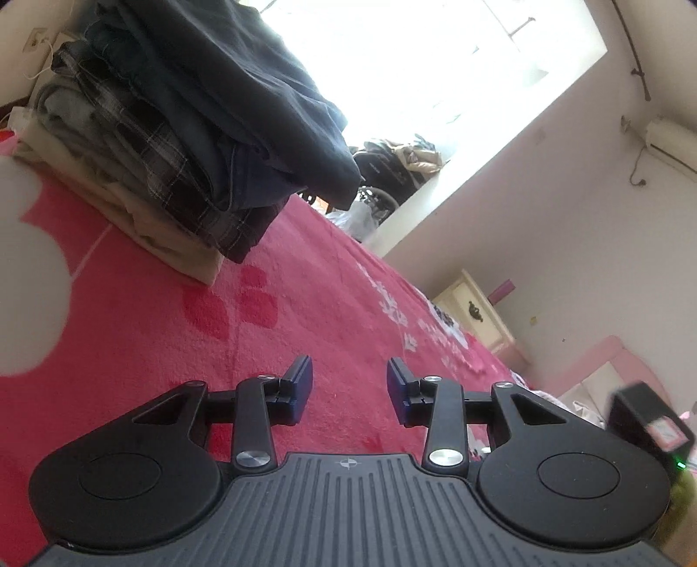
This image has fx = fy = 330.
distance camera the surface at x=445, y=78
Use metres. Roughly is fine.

That's 2.67 m.

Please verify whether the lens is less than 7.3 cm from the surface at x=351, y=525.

Yes.

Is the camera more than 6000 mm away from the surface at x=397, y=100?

No.

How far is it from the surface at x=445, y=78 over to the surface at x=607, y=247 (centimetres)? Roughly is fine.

About 224 cm, straight-line.

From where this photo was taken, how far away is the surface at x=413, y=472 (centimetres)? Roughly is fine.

I'd say 6 cm.

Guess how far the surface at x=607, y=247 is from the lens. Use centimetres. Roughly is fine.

It's about 151 cm away.

